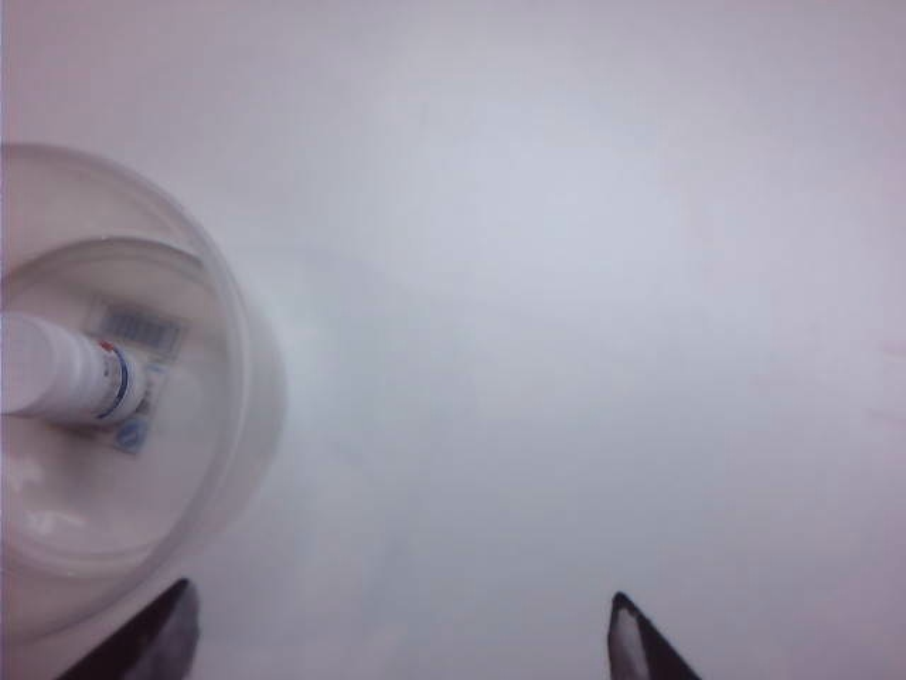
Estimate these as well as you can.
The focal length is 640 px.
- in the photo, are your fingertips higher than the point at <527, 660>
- yes
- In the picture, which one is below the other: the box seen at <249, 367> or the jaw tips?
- the jaw tips
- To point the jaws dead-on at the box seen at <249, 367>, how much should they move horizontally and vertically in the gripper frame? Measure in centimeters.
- left by 8.3 cm / down by 7.1 cm
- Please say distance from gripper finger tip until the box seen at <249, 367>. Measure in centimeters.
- 19.5 cm
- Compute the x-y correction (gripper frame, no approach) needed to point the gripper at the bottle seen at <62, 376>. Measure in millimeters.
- left by 120 mm / down by 37 mm
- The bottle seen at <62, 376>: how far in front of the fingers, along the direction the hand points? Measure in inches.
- 4.1 in
